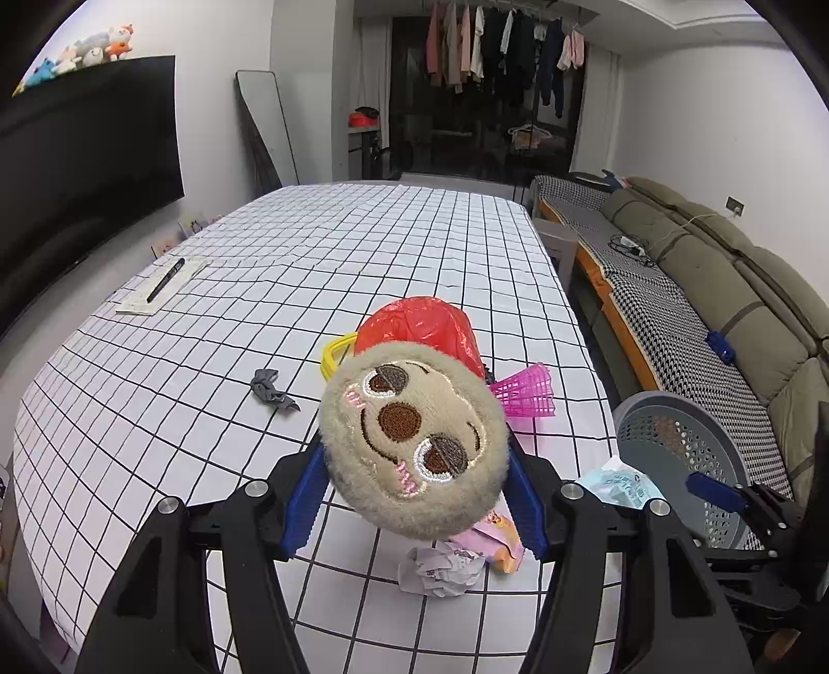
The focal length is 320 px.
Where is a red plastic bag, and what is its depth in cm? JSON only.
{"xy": [430, 321], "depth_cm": 20.4}
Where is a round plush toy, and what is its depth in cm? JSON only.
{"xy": [413, 429], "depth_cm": 9.5}
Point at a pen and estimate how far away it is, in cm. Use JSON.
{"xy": [176, 267], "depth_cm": 47.0}
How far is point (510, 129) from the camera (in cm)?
264.1
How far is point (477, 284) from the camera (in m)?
0.458
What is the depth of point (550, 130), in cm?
273.8
